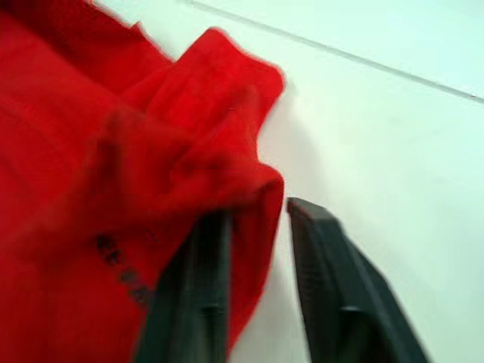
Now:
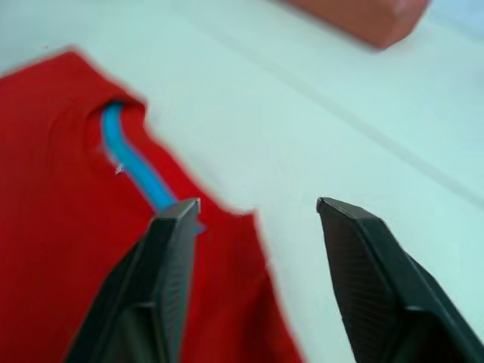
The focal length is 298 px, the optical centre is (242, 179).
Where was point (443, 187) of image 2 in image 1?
[392, 93]
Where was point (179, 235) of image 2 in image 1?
on the gripper
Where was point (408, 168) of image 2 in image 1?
[348, 82]
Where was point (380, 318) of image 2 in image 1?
on the gripper
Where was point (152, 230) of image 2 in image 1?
on the gripper
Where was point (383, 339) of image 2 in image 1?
on the gripper
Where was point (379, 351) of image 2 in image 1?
on the gripper
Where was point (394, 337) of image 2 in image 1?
on the gripper
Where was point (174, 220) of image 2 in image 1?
on the gripper
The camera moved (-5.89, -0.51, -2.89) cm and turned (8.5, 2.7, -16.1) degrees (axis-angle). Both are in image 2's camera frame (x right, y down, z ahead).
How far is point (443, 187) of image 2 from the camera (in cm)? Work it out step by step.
In image 1: (392, 93)
Lens distortion: small
Without the rotation = (392, 93) rotated by (-8.5, -2.7, 16.1) degrees = (383, 181)
Parallax in x = 383 - 443 = -60 px
Pixels from centre = 383 - 242 = 141 px
Depth = (focal length * move right - pixels from centre * move ahead) / parallax = (298 * (-5.89) - 141 * (-2.89)) / (-60) = (-1755.22 - (-407.49)) / (-60) = -1347.73 / (-60) = 22.5 cm
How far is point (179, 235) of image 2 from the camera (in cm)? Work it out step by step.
In image 1: it moves with the camera, so can't triangulate
Depth by eye: about 7.3 cm
